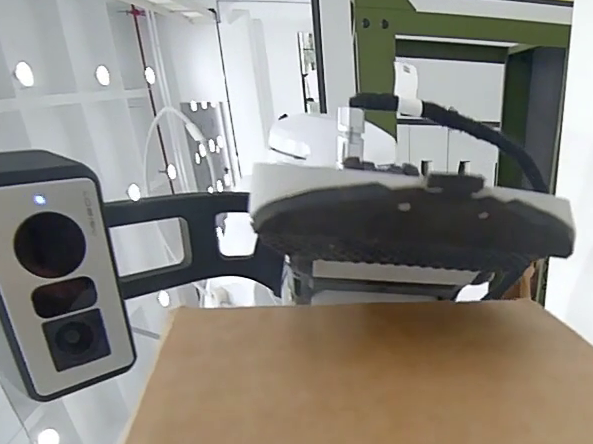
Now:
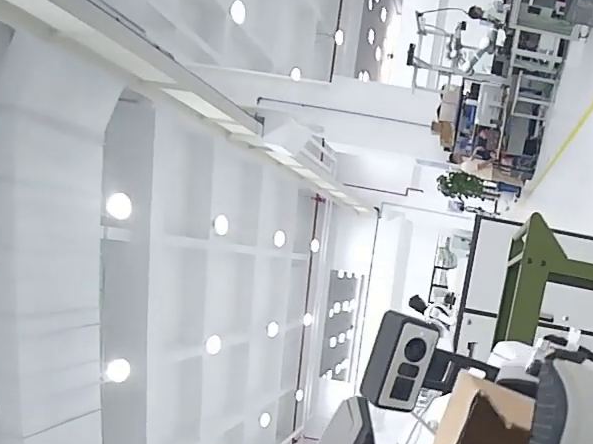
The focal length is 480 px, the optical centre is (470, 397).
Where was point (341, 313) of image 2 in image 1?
[209, 156]
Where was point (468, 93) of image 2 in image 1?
out of view
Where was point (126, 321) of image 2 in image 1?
out of view
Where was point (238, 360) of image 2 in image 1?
hidden
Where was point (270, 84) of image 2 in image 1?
out of view
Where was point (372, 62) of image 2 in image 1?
out of view
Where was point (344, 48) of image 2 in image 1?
out of view
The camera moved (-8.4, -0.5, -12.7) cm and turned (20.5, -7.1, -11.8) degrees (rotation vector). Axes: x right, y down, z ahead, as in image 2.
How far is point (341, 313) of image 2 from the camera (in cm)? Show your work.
Same point in image 1: (209, 156)
Lens distortion: too large to triangulate
Estimated depth ≈ 684.6 cm
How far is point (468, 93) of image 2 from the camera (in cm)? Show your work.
Same point in image 1: out of view, so can't triangulate
Estimated depth ≈ 469.9 cm
